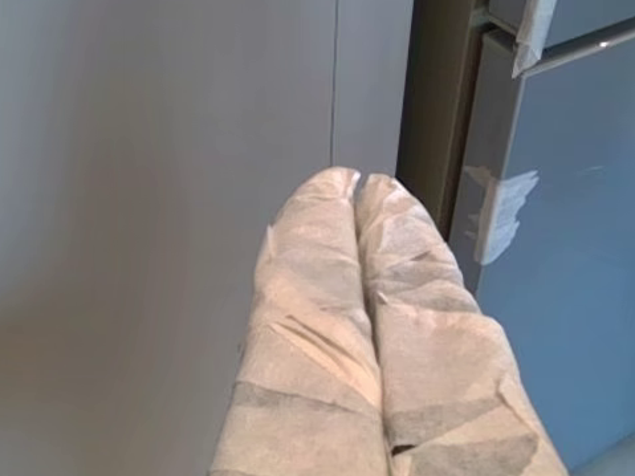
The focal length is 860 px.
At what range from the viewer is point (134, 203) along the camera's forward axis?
62.3 cm

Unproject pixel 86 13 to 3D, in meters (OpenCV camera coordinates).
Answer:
(-0.138, -0.133, 0.509)

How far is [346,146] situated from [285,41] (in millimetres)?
130

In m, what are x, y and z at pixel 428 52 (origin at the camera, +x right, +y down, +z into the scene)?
(0.088, -0.152, 0.717)

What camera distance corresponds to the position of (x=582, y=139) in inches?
28.83

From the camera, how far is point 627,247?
91.0 cm

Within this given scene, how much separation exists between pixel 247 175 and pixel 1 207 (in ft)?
0.618

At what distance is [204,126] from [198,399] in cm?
31.1

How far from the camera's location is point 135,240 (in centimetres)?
64.4

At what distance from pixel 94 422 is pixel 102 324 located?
0.122m

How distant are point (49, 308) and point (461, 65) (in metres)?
0.369

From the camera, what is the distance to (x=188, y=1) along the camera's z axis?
541 millimetres

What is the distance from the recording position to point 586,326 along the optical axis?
980 millimetres

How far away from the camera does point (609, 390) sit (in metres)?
1.151

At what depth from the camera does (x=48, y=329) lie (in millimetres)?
653

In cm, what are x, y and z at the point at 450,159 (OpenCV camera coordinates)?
(11.0, -6.8, 75.6)

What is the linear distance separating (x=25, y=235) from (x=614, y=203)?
0.537m

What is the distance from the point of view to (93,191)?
1.952 ft
